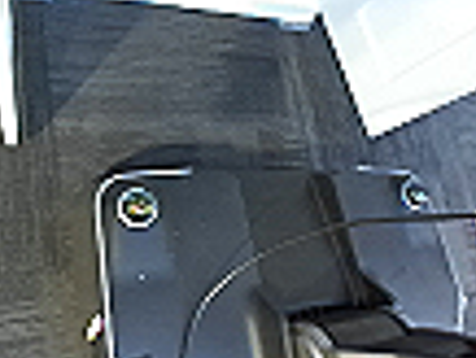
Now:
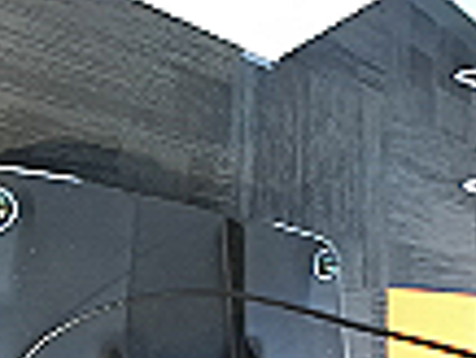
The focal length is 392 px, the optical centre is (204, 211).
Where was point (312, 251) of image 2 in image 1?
[398, 186]
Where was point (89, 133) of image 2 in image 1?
[169, 135]
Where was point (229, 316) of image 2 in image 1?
[339, 255]
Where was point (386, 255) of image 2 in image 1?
[465, 179]
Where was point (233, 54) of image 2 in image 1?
[269, 28]
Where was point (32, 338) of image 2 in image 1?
[196, 301]
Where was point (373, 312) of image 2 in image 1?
[469, 240]
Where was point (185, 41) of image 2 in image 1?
[225, 30]
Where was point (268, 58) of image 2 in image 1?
[304, 21]
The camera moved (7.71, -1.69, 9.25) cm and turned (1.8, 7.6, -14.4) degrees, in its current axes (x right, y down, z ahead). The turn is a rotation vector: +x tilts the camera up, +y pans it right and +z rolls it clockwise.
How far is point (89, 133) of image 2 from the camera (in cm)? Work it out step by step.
Match in image 1: (169, 135)
Lens distortion: small
Without the rotation = (169, 135) rotated by (-1.8, -7.6, 14.4) degrees = (135, 133)
Shift in x = 135 - 89 = 46 px
Pixels from centre = 135 - 204 = -69 px
Depth = (focal length × move right - pixels from centre × move ahead) / shift = (392 × 7.71 - (-69) × 9.25) / 46 = (3022.32 - (-638.25)) / 46 = 3660.57 / 46 = 79.6 cm
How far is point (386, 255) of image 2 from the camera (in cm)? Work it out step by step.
Match in image 1: (465, 179)
Lens distortion: small
Without the rotation = (465, 179) rotated by (-1.8, -7.6, 14.4) degrees = (394, 248)
Shift in x = 394 - 386 = 8 px, too small to triangulate
Depth by eye ≈ 127.5 cm
